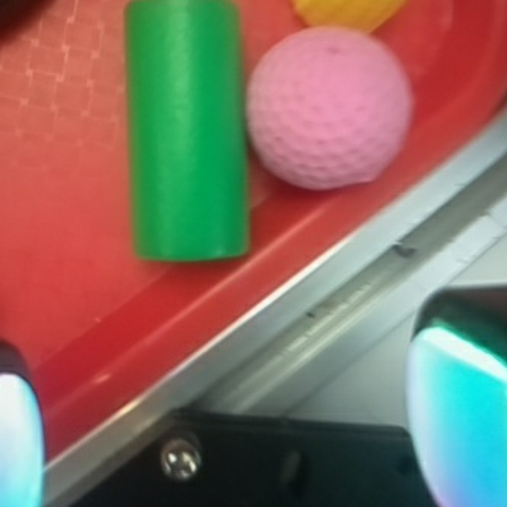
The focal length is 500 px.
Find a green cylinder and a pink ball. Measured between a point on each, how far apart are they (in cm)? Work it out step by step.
Green cylinder: pixel (187, 122), depth ≈ 11.4 cm
Pink ball: pixel (328, 94), depth ≈ 11.3 cm
Offset in the image plane ≈ 3.2 cm
Depth offset = 11.4 - 11.3 = 0.1 cm
Distance = sqrt(offset in the image plane^2 + depth offset^2) = sqrt(3.2^2 + 0.1^2) = 3.2 cm
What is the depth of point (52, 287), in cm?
13.6
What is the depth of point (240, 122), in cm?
12.2
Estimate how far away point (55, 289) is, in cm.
13.6
